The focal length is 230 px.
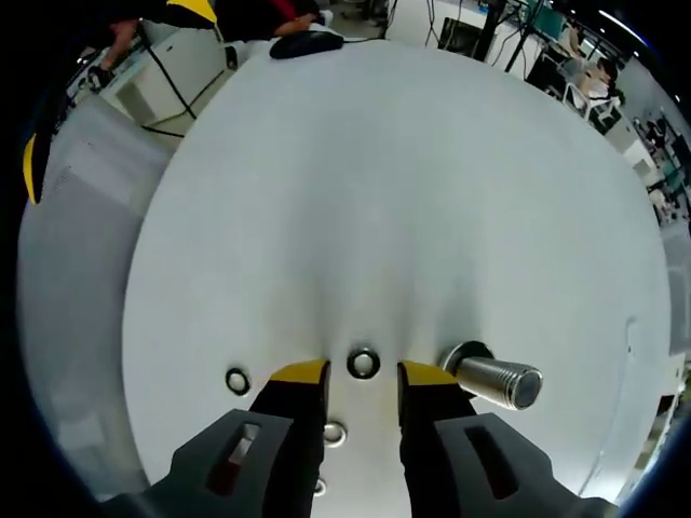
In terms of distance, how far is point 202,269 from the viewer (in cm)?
13.9

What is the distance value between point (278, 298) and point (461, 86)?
12.47 inches

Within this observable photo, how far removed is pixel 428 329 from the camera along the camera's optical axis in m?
0.130

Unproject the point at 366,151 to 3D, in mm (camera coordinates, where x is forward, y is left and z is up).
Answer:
(165, -10, 88)

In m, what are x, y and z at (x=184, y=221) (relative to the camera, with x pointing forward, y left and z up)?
(0.150, 0.141, 0.035)

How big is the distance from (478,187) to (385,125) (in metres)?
0.095

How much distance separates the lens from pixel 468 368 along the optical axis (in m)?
0.097

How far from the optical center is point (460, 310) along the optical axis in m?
0.133

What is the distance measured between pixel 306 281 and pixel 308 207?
0.051 metres

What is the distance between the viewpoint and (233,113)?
0.606ft

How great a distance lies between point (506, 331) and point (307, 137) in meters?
0.215

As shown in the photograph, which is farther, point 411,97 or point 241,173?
point 411,97

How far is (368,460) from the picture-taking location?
4.18 inches

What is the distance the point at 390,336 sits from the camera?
0.423 feet

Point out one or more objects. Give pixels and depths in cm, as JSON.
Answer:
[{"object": "steel bolt", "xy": [495, 381], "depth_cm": 7.2}, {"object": "white table", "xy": [410, 193], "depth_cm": 15.5}]

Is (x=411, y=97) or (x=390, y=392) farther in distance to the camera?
(x=411, y=97)

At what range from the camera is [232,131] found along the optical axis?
0.578 feet

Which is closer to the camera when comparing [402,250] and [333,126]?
[402,250]
